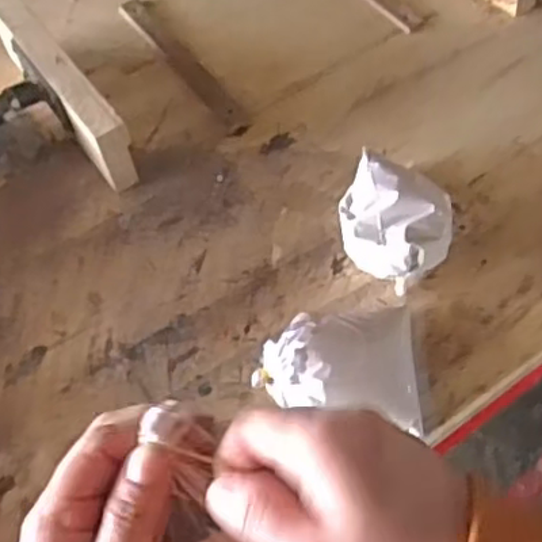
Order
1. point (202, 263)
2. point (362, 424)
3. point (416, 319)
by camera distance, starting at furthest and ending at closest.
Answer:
point (202, 263), point (416, 319), point (362, 424)

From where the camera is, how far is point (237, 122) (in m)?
0.825

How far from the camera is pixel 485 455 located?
142.2cm

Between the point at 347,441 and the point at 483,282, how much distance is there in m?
0.444

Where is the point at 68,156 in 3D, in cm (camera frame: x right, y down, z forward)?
(-20.4, -11.7, 82.7)

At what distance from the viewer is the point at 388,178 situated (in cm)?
69.0

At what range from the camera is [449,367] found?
63.3 centimetres

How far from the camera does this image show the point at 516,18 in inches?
34.62

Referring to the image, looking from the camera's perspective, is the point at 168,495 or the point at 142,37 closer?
the point at 168,495

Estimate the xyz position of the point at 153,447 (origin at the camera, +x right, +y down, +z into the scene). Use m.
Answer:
(-0.045, 0.069, 0.313)

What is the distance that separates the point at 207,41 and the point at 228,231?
0.266m

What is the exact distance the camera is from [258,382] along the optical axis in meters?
0.629

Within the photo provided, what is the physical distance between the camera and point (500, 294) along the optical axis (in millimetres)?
676

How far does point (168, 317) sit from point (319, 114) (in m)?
0.275

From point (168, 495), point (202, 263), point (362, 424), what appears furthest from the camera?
point (202, 263)

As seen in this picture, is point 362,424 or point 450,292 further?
point 450,292

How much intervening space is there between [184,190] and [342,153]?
0.522ft

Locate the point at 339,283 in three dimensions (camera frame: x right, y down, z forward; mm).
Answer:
(62, 11, 697)

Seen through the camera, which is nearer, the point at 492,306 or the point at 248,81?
the point at 492,306

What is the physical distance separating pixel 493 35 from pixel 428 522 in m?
0.730

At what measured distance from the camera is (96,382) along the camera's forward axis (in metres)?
0.668

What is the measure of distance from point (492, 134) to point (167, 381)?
407 mm

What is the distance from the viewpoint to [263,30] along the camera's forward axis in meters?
0.888
